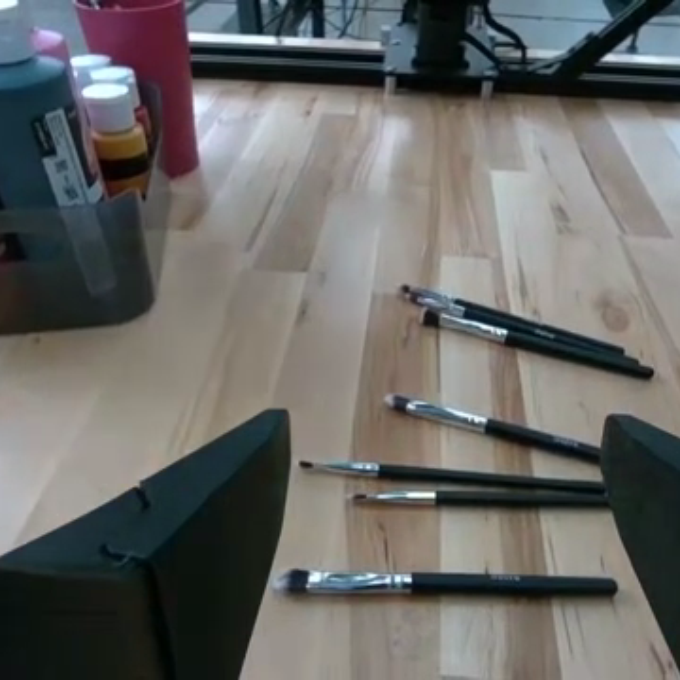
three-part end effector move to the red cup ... 19 cm left; 12 cm up; 38 cm forward
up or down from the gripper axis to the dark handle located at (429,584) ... down
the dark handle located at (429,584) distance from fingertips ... 15 cm
